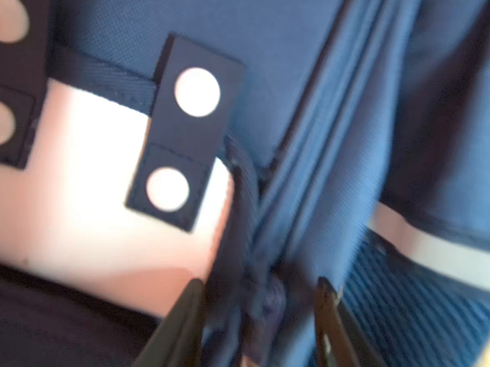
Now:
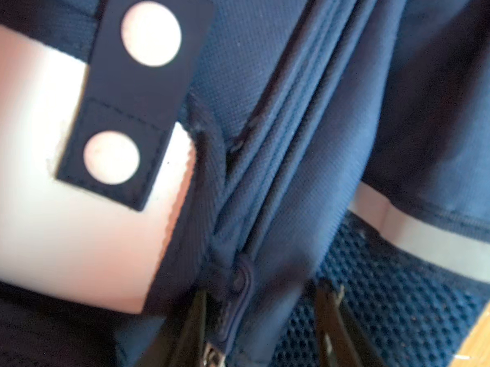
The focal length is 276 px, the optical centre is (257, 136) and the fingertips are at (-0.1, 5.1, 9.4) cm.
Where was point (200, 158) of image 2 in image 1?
[236, 188]
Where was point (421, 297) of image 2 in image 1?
[440, 309]
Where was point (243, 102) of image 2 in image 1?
[270, 139]
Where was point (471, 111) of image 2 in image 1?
[469, 135]
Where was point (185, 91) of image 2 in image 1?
[223, 134]
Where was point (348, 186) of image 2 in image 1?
[366, 206]
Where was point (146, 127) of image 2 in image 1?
[193, 163]
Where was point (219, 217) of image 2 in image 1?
[254, 237]
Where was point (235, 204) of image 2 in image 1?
[267, 225]
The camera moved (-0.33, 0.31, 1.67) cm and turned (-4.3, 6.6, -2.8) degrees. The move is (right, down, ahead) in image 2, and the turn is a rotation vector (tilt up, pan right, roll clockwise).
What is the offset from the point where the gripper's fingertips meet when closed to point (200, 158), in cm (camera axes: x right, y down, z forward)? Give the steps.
Match in image 1: (236, 188)
Lens distortion: small
With the camera's turn undone = (236, 188) rotated by (4.3, -6.6, 2.8) degrees = (202, 166)
Disparity in y = 166 - 158 = 8 px, too small to triangulate
Depth ≈ 8.3 cm
Right of the camera = (x - centre x) * depth / focal length = (200 - 257) * 8.3 / 276 = -1.7 cm
Down from the camera = (y - centre y) * depth / focal length = (158 - 136) * 8.3 / 276 = 0.7 cm
Offset = (right, down, depth) - fingertips = (-1.7, 0.7, 8.3) - (-0.1, 5.1, 9.4) = (-1.6, -4.4, -1.1) cm
Is that point where the fingertips would close? no
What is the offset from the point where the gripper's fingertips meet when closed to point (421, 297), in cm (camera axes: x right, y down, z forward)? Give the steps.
Match in image 1: (440, 309)
Lens distortion: small
With the camera's turn undone = (440, 309) rotated by (4.3, -6.6, 2.8) degrees = (384, 279)
Disparity in x = 384 - 421 = -37 px
Pixels from centre = 384 - 257 = 127 px
Depth = (focal length * move right - pixels from centre * move ahead) / disparity = (276 * (-0.33) - 127 * 1.67) / (-37) = (-91.08 - 212.09) / (-37) = -303.17 / (-37) = 8.2 cm
Right of the camera ≈ 4.9 cm
Down from the camera ≈ 4.5 cm
Offset = (right, down, depth) - fingertips = (4.9, 4.5, 8.2) - (-0.1, 5.1, 9.4) = (5.0, -0.6, -1.2) cm
Is that point where the fingertips would close? maybe
